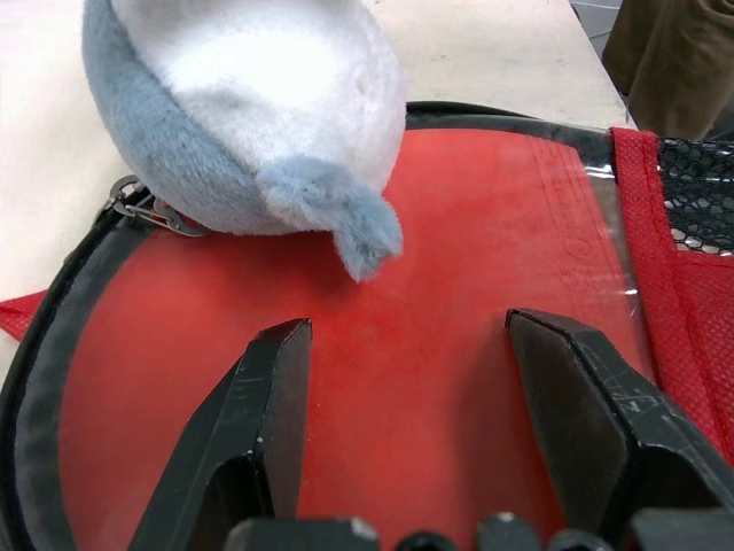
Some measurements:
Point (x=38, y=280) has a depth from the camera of 137 mm.
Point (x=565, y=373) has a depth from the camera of 77 mm.
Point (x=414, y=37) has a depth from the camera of 207 mm.
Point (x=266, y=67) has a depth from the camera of 88 mm.
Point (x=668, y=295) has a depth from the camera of 106 mm.
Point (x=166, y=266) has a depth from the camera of 128 mm.
